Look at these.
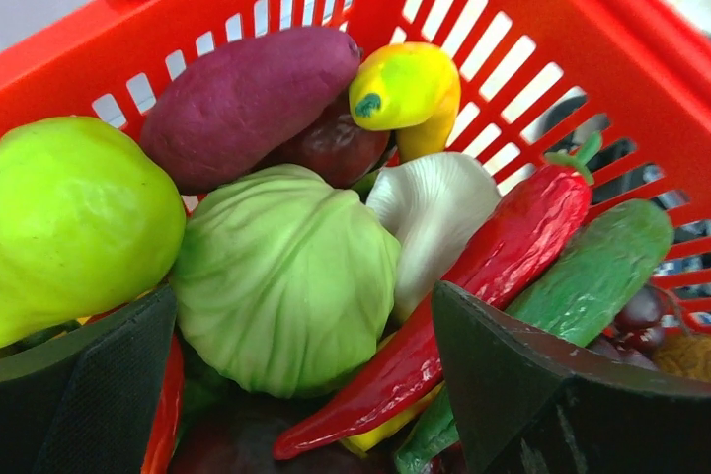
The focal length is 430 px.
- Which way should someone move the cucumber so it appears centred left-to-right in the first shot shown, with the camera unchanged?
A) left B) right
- A
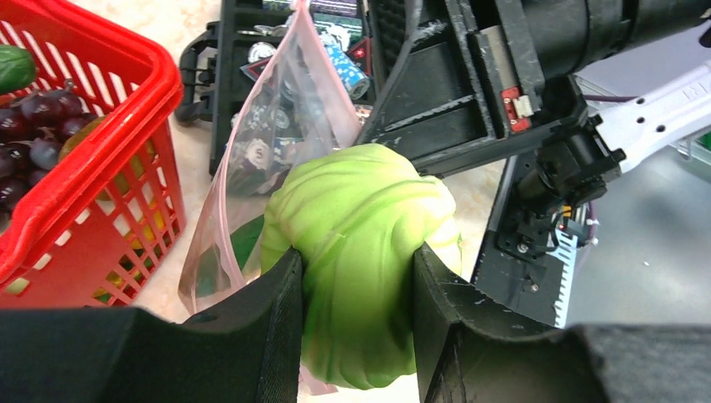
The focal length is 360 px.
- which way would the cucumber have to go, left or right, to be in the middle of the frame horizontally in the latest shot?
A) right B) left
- A
